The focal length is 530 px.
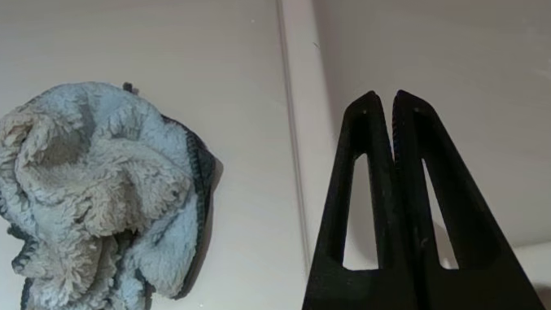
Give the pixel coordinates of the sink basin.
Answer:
(511, 38)

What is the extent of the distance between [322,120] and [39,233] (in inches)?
4.73

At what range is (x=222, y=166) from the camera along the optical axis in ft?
0.953

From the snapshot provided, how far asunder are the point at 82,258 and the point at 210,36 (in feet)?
0.593

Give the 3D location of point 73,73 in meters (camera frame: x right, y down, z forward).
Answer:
(-0.124, -0.051, 0.346)

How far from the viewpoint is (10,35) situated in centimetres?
37.4

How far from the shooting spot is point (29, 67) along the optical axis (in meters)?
0.353

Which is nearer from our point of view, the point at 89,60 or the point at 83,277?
the point at 83,277

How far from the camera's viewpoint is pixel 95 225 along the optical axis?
0.219m

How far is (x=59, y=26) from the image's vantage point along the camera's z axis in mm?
375

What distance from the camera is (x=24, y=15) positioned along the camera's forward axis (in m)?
0.384

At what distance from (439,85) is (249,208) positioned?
0.503ft

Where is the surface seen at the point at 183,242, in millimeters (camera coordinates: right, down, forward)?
(-39, 38, 241)

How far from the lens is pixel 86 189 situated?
0.222m

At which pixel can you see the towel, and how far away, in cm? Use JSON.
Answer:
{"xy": [91, 204], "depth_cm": 22.0}

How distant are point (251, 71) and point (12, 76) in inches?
5.93

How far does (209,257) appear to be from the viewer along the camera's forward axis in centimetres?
25.9
